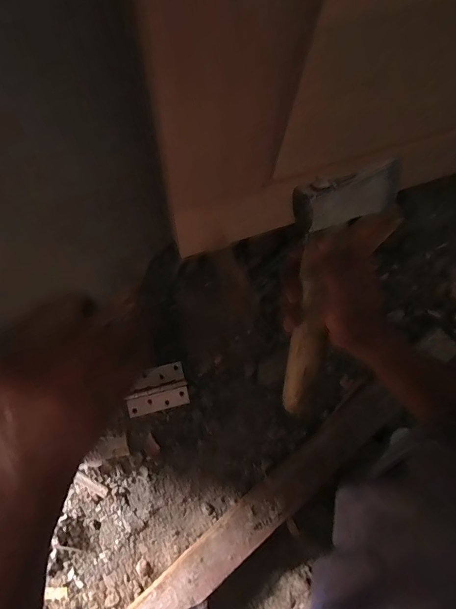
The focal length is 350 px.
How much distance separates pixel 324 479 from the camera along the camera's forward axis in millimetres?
528

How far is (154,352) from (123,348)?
0.05 metres

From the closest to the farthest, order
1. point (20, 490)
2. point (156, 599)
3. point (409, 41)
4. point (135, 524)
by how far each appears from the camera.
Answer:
point (20, 490)
point (156, 599)
point (135, 524)
point (409, 41)

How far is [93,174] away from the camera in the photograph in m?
0.52

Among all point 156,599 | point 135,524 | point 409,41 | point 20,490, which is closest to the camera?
point 20,490

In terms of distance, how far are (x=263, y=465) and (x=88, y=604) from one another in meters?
0.34

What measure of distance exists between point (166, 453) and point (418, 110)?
0.89m

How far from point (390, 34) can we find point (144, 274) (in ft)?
2.35

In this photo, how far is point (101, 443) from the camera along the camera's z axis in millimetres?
552

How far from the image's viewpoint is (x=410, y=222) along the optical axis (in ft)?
2.08

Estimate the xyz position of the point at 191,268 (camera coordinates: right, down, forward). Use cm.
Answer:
(-6.3, -6.2, 61.8)

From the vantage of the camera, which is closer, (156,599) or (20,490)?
(20,490)

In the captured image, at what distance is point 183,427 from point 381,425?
12.29 inches

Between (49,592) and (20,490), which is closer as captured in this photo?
(20,490)

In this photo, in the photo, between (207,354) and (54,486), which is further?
(207,354)

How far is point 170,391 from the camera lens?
591 mm

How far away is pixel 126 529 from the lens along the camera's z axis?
1.820 feet

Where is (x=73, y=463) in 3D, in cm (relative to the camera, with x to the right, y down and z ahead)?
(-10.7, 11.0, 24.5)

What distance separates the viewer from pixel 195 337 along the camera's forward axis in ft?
2.00

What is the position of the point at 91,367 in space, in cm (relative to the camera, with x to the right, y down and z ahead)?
(-21.6, 10.0, 55.8)

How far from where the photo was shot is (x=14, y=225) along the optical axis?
0.45 m

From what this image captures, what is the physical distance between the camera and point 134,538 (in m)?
0.55

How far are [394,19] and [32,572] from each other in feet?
3.36
